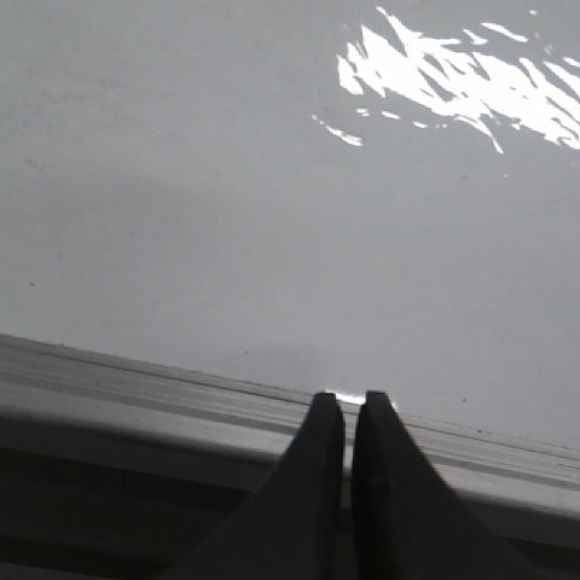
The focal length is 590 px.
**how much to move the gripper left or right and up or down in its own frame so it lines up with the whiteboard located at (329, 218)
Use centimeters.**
left by 0.6 cm; up by 2.2 cm

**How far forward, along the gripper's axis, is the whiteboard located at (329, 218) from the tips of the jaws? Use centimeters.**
roughly 7.7 cm

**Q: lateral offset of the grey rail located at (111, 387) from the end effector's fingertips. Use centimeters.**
left by 6.5 cm

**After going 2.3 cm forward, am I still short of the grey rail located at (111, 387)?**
yes

